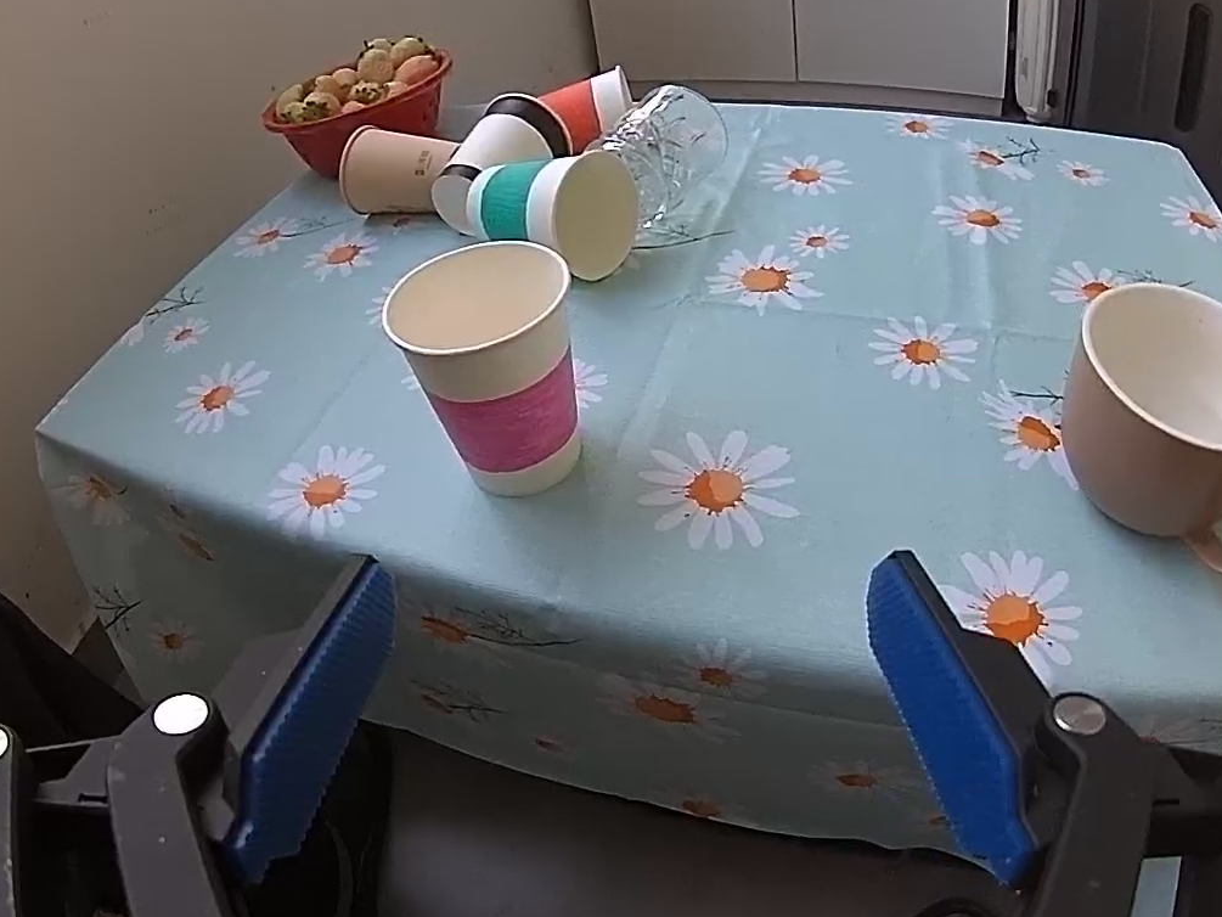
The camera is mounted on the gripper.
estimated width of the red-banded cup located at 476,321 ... 6.1 cm
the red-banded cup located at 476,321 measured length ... 10.5 cm
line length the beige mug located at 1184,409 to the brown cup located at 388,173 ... 52.2 cm
